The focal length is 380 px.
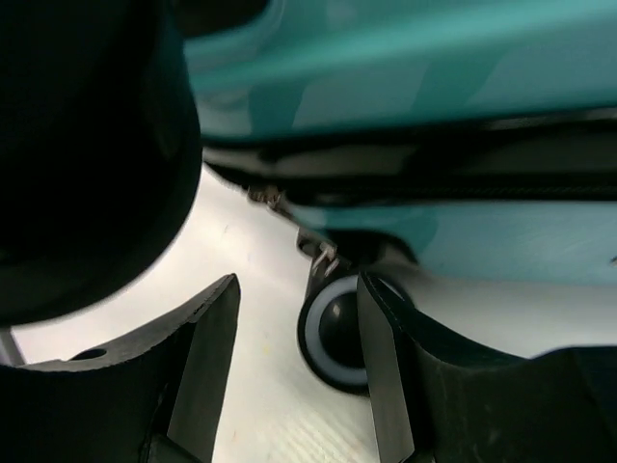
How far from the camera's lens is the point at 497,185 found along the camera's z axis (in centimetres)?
9.5

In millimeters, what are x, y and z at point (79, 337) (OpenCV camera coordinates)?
(-189, 84, 309)

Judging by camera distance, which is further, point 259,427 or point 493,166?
point 259,427

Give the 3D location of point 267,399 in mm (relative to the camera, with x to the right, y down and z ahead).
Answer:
(-24, 94, 216)

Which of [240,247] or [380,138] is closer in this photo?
[380,138]

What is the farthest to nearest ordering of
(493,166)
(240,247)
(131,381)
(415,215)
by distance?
(240,247) → (415,215) → (493,166) → (131,381)

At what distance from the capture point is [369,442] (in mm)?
184

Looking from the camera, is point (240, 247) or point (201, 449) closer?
point (201, 449)

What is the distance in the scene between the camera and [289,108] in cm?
9.4

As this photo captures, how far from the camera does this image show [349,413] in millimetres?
194

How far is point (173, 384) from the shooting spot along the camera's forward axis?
83 millimetres

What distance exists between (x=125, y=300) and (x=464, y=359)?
0.963 feet

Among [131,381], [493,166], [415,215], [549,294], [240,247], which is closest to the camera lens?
[131,381]

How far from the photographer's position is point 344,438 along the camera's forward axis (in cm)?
19.0

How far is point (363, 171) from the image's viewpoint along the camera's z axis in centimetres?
10.5

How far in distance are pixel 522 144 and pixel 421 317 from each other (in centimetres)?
4.8

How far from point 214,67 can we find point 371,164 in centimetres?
4.6

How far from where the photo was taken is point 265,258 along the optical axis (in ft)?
0.847

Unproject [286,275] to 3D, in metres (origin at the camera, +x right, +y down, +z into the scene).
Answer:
(-0.015, 0.026, 0.245)

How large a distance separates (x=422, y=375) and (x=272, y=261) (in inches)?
7.55

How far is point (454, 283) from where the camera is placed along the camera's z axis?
7.78 inches

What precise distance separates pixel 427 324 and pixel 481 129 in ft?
0.157

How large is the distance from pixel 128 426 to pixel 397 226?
0.099 metres
